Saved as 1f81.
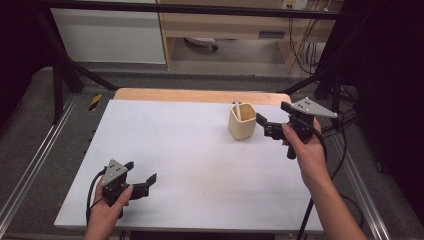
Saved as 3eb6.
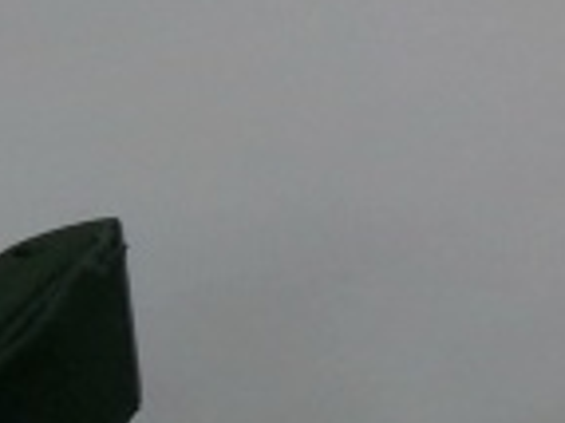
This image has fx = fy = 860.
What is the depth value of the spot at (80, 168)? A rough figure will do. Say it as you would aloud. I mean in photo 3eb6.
Twenty-four centimetres
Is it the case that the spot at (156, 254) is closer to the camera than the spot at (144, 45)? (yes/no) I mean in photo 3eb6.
Yes
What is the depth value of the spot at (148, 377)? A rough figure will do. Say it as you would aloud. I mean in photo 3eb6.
Nineteen centimetres
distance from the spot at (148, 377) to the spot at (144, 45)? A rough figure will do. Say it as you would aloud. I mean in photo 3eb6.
Twelve centimetres
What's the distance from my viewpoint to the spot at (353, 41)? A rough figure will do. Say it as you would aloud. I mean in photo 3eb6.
Twenty-eight centimetres
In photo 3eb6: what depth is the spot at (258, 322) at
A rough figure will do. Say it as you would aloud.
Twenty centimetres
